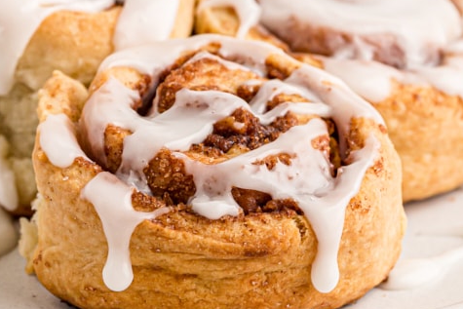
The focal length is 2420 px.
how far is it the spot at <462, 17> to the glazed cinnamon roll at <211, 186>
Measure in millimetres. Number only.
117

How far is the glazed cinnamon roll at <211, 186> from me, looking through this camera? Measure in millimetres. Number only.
487

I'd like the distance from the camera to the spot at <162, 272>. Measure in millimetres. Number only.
483

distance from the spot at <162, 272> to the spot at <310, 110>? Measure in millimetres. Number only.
50

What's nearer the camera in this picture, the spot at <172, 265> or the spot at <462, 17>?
spot at <172, 265>

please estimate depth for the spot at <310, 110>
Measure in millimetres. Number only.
508

